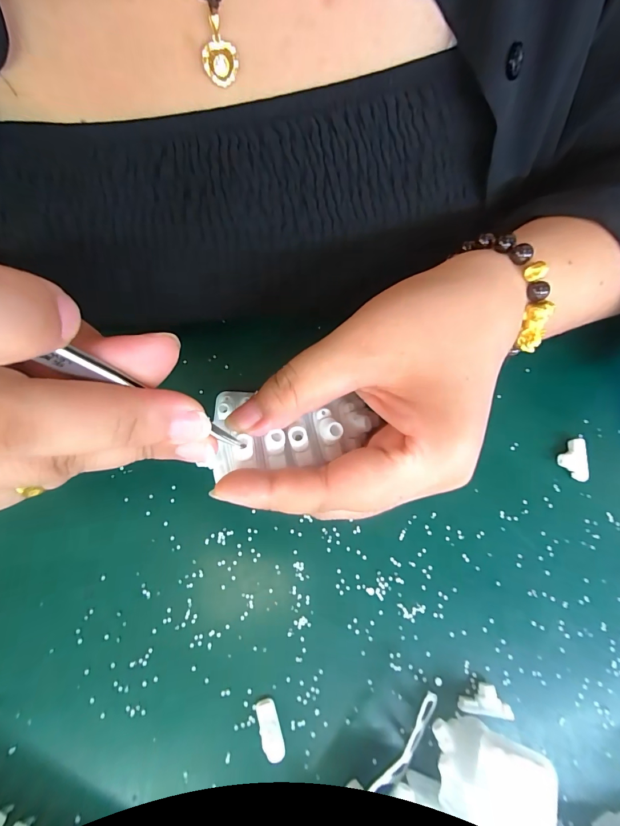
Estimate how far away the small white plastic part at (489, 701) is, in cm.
16.9
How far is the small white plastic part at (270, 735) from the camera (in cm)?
16.5
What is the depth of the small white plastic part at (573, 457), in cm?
20.1
